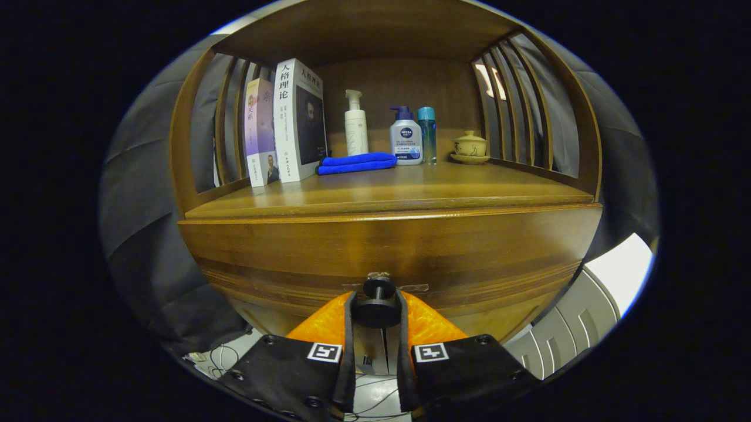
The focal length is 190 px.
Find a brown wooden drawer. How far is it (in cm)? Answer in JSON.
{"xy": [387, 252], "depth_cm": 14.2}
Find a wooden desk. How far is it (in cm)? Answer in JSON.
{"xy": [387, 190], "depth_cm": 16.9}
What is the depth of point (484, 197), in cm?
13.4
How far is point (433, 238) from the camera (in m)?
0.14
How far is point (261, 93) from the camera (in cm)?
21.5
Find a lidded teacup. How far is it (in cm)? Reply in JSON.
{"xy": [470, 146], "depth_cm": 33.1}
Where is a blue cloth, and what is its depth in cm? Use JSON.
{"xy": [357, 163], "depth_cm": 31.2}
